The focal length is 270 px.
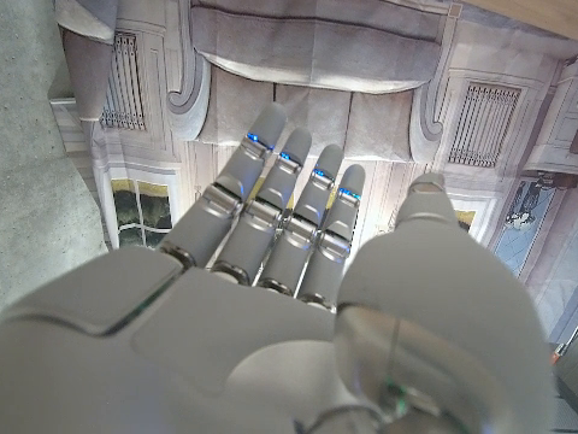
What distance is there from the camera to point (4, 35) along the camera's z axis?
57.5 cm

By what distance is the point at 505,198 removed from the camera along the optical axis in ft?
2.339

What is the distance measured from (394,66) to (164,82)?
0.528 m

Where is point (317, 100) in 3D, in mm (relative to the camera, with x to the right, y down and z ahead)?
(70, -251, 635)

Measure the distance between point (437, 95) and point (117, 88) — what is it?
29.43 inches

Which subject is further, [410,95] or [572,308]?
[572,308]

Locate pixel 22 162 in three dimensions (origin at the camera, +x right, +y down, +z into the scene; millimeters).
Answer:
(-571, -107, 646)

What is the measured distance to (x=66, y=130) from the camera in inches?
28.71

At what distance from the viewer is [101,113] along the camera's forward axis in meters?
0.640

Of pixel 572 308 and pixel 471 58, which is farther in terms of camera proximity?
pixel 572 308

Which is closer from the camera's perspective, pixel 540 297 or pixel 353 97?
pixel 353 97

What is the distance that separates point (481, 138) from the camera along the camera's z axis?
26.49 inches

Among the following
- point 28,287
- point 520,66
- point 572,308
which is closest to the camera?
point 520,66

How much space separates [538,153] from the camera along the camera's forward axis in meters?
0.669

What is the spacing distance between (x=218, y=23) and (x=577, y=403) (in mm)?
2226

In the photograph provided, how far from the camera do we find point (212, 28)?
60.9 cm

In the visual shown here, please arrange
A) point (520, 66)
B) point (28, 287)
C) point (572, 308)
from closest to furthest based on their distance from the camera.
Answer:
point (520, 66) → point (28, 287) → point (572, 308)

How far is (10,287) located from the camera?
65.9 centimetres

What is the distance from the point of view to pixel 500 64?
0.618 metres

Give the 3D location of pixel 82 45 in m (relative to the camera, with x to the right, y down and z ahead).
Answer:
(-0.416, -0.322, 0.603)

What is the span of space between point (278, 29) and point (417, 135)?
41.1cm

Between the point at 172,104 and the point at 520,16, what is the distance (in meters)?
0.794

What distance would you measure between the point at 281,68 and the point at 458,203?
586 millimetres
